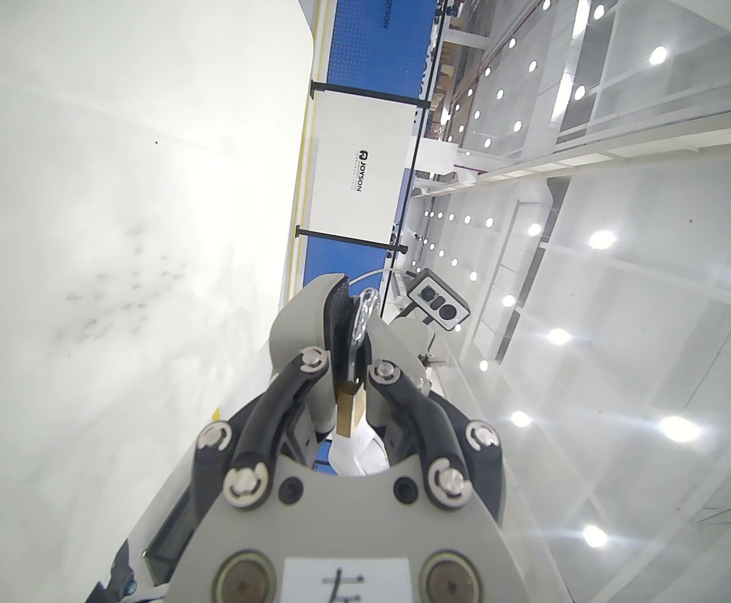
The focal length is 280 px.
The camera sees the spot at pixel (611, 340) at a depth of 540.6 centimetres.
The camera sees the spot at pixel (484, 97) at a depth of 900.0 centimetres.
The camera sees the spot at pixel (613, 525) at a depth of 487.4 centimetres.
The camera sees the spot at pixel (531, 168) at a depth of 729.9 centimetres.
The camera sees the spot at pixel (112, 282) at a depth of 17.8 centimetres.
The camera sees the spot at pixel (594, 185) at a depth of 609.1 centimetres.
